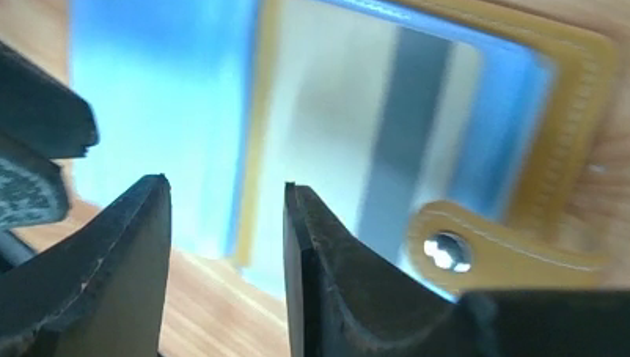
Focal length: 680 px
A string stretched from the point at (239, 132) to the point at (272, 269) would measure 4.2 cm.
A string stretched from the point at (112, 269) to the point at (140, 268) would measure 2.1 cm.
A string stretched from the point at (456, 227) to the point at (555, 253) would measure 2.1 cm.
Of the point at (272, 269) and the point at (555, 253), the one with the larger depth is the point at (272, 269).
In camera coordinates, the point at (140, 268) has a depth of 11.5 cm.
